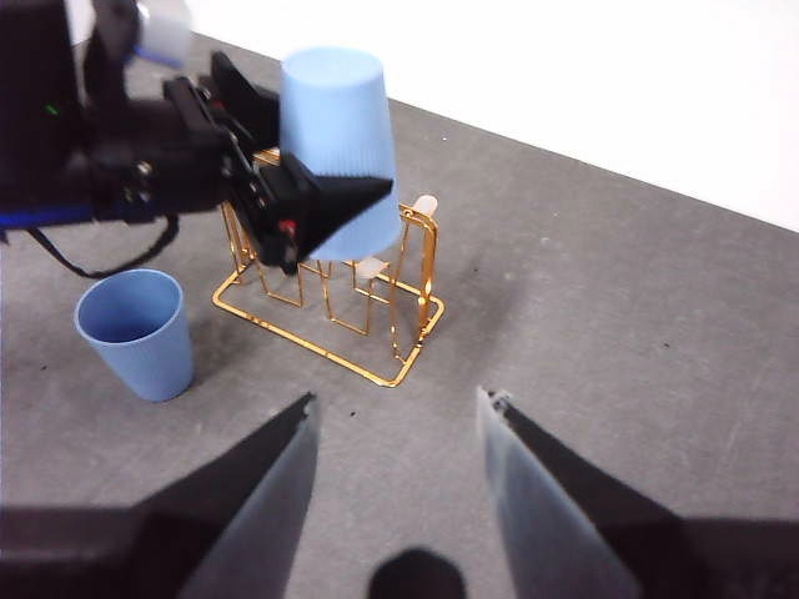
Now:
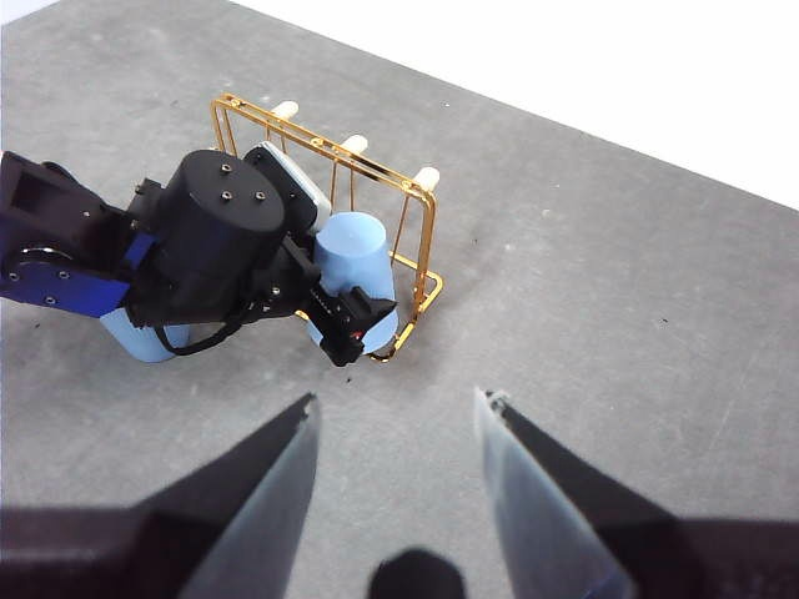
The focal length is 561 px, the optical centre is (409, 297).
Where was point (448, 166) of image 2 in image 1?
[447, 198]
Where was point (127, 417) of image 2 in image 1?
[133, 457]
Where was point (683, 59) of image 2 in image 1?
[673, 88]
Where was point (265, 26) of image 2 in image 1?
[265, 68]
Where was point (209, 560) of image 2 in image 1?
on the gripper
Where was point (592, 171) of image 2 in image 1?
[588, 199]
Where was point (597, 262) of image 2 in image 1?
[596, 289]
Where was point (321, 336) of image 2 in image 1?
moved
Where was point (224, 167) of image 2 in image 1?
moved
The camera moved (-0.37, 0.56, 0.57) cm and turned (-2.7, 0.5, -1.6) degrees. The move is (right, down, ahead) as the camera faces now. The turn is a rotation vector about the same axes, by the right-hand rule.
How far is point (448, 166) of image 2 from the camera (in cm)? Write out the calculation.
Match in image 1: (447, 198)
Lens distortion: small
Without the rotation = (447, 198) rotated by (2.7, -0.5, 1.6) degrees = (446, 172)
Disparity in y = 172 - 166 = 6 px, too small to triangulate
Depth ≈ 72.6 cm
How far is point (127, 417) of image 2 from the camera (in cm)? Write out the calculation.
Match in image 1: (133, 457)
Lens distortion: small
Without the rotation = (133, 457) rotated by (2.7, -0.5, 1.6) degrees = (126, 422)
Disparity in y = 422 - 417 = 5 px, too small to triangulate
Depth ≈ 48.3 cm
